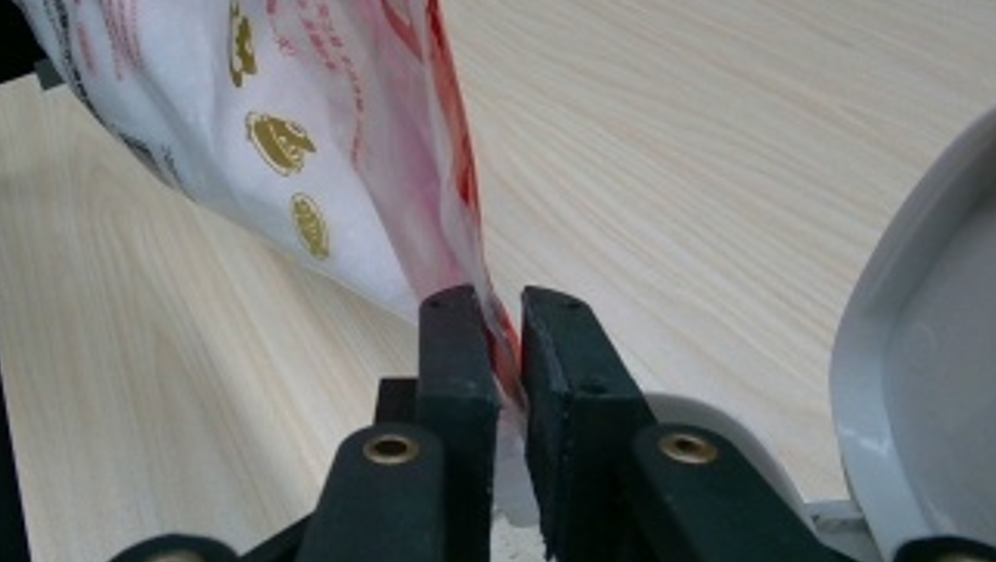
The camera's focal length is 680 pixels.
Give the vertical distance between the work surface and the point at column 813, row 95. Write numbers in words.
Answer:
Zero centimetres.
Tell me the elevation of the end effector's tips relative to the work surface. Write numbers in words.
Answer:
Thirteen centimetres.
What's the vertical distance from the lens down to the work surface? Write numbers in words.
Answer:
Twenty-two centimetres.
